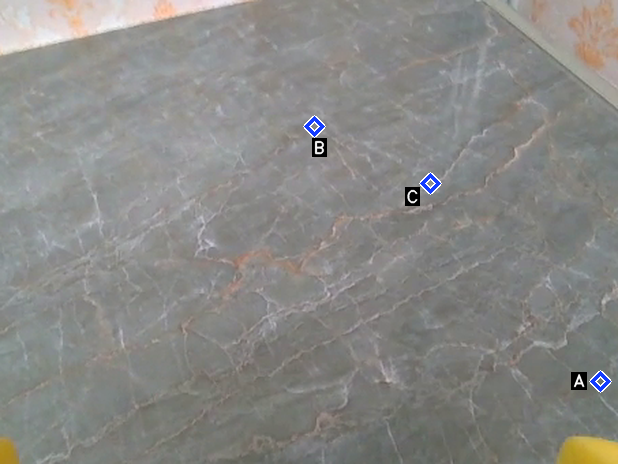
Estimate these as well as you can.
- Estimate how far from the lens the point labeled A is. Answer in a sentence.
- I'd estimate 18.5 centimeters.
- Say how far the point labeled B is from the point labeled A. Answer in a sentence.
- They're about 18.7 centimeters apart.
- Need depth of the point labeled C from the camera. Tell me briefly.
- 26.1 centimeters, roughly.
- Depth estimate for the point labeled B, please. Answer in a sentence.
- It's 30.0 centimeters away.
